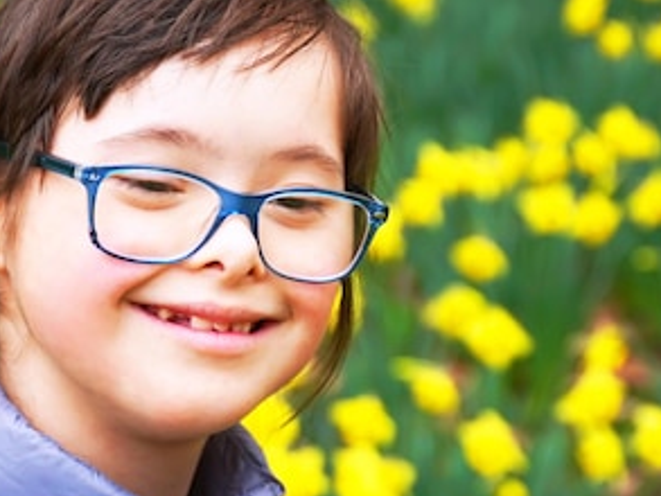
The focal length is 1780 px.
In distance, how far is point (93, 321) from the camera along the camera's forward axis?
4.55 feet

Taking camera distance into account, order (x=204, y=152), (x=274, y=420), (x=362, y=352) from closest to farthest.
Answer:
(x=204, y=152), (x=274, y=420), (x=362, y=352)

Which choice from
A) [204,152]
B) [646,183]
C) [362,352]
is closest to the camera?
[204,152]

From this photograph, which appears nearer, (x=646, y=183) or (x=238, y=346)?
(x=238, y=346)

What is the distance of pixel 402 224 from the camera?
3.62m

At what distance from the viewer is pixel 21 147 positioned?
1.44 meters

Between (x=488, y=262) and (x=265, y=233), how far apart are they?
1961mm

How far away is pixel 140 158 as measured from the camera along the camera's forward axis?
1.38m

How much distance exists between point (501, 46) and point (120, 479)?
315cm

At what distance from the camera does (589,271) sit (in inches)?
146

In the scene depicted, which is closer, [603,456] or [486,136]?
[603,456]

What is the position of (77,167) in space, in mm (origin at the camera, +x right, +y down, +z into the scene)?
(-195, -62, 1381)

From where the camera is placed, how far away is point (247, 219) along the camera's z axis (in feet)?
4.51

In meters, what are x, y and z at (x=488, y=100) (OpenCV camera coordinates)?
(0.38, -0.36, 4.29)

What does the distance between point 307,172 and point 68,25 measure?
22cm

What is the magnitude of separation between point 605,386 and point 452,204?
3.31ft

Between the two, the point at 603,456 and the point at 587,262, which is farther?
the point at 587,262

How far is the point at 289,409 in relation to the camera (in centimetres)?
279

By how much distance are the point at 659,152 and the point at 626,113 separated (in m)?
0.18

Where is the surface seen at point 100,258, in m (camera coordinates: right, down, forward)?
(-0.18, 0.01, 1.38)

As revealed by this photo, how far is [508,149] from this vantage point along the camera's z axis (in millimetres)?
3705

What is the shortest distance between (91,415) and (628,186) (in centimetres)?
252

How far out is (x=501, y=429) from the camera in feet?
8.66
